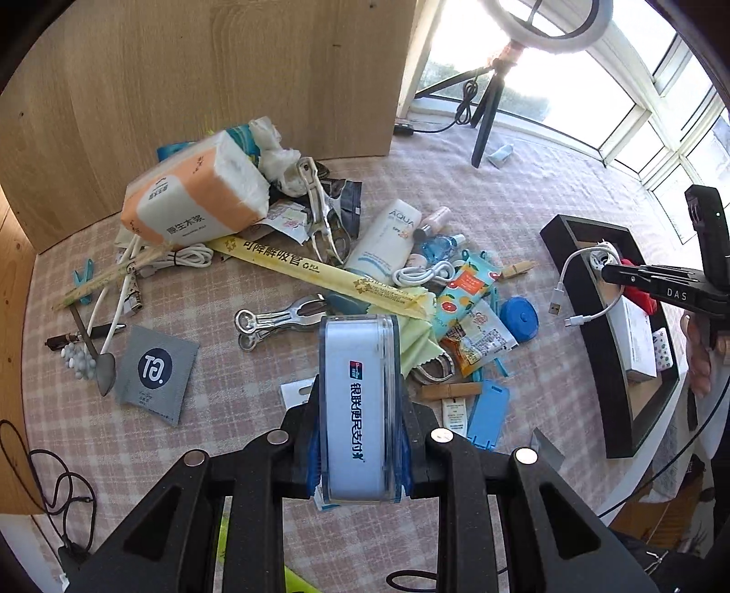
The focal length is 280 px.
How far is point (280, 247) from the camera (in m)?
0.254
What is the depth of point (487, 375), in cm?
24.9
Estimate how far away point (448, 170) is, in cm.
35.4
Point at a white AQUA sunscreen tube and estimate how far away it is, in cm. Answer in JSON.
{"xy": [383, 247], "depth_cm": 24.6}
